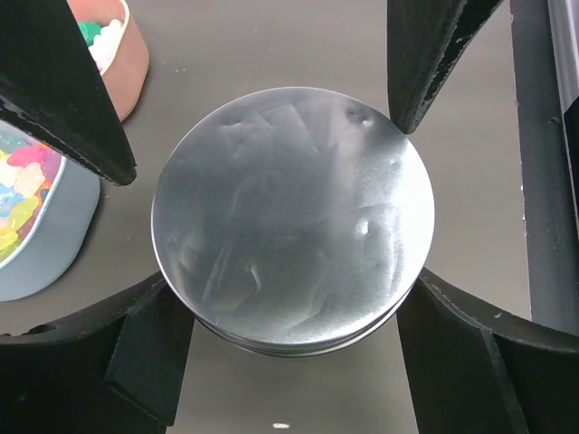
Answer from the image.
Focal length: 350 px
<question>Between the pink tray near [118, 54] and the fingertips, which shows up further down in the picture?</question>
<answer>the fingertips</answer>
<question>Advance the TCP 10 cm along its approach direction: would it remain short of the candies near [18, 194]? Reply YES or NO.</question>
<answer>NO</answer>
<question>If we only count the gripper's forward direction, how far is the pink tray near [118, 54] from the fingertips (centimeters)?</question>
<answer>13.7 cm</answer>
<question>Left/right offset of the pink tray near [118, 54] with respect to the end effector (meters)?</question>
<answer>0.113 m left</answer>
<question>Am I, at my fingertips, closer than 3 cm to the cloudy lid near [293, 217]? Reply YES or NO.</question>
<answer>NO</answer>
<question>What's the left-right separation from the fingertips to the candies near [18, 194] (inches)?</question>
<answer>6.6 in left</answer>
